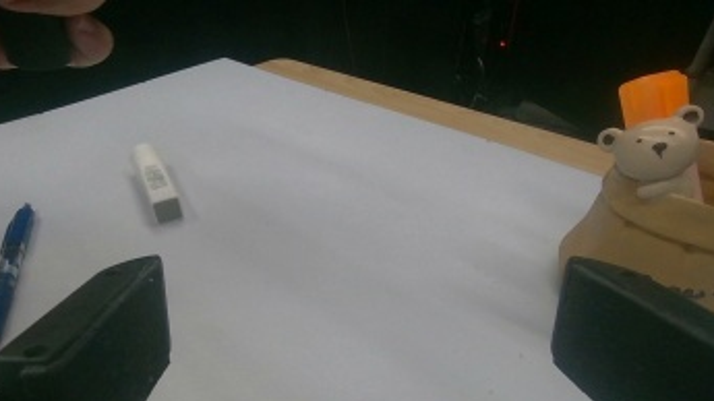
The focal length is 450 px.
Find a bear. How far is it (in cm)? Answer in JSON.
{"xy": [652, 149], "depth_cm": 17.7}
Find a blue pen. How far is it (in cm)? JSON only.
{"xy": [1, 292], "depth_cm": 25.6}
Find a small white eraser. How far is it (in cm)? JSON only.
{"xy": [160, 189], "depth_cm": 31.7}
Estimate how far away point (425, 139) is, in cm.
40.5
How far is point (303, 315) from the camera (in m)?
0.245
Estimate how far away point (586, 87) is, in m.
1.648
